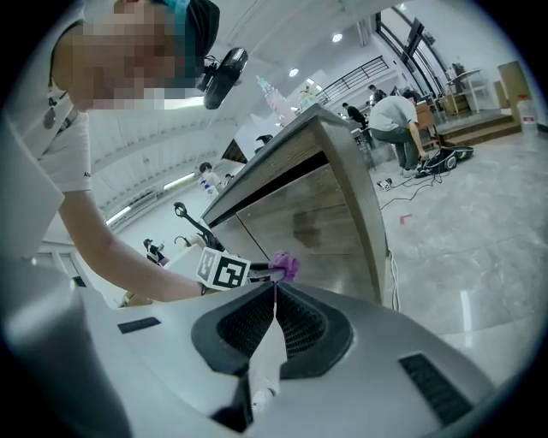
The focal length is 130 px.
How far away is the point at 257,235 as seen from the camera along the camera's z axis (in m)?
0.470

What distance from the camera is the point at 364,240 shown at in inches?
9.22

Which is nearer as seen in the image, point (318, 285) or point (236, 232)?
point (318, 285)

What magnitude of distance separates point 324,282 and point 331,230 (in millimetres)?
233

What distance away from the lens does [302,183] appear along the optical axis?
0.249m

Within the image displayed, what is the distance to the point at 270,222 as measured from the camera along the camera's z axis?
0.382 meters

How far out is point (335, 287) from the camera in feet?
1.245

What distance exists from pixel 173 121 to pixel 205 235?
2.473 m

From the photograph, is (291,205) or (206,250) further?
(291,205)

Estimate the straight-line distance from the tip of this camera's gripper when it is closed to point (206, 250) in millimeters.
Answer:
180

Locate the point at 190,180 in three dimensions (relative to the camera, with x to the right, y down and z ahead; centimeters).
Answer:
(-347.3, -159.1, 468.2)

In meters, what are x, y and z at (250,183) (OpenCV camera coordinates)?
(-0.064, -0.092, 0.328)

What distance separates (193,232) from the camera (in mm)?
4406

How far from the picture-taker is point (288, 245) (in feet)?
1.291

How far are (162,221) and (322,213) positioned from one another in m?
5.500

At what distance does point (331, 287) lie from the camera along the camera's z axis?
391 mm

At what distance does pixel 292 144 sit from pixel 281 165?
50mm

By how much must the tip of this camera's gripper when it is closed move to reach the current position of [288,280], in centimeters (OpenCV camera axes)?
(4.3, 10.9, 21.6)

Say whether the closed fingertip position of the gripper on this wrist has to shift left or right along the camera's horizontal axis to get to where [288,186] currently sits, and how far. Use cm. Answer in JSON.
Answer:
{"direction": "right", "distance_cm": 3.5}

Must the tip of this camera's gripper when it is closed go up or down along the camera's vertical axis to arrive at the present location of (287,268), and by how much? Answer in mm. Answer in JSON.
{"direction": "down", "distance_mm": 70}

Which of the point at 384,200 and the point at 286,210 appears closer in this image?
the point at 286,210

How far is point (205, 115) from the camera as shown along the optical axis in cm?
231.2

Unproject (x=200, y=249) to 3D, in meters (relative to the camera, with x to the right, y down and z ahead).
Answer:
(-1.131, 0.468, 1.799)

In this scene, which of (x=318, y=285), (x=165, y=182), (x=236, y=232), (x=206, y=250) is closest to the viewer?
(x=206, y=250)

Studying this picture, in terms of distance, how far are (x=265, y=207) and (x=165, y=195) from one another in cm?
553.7

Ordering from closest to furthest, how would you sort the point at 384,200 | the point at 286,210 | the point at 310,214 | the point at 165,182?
the point at 310,214 < the point at 286,210 < the point at 384,200 < the point at 165,182

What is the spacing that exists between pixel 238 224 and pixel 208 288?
0.313 metres
